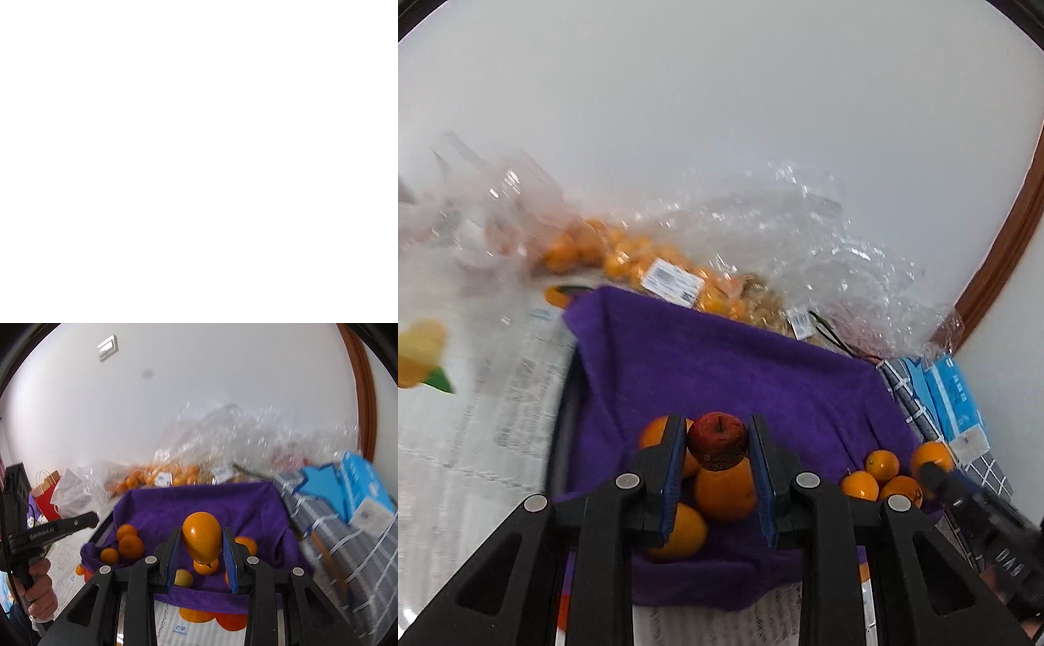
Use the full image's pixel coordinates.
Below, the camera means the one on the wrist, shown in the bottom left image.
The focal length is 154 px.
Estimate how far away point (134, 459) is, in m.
0.502
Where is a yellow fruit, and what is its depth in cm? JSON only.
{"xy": [183, 577], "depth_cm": 15.8}
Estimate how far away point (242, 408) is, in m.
0.352
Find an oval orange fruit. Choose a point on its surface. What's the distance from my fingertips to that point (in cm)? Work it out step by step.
Where the fingertips would meet: pixel (203, 534), depth: about 12.9 cm
Oval orange fruit: pixel (202, 538), depth: about 10.5 cm
Forward = object depth - fingertip depth = 10.5 - 12.9 = -2.4 cm
Right of the fingertips: about -0.1 cm
Down from the fingertips: about -0.4 cm
Straight-line distance = sqrt(forward^2 + right^2 + down^2) = sqrt((-2.4)^2 + (-0.1)^2 + (-0.4)^2) = 2.4 cm
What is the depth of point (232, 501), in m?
0.282
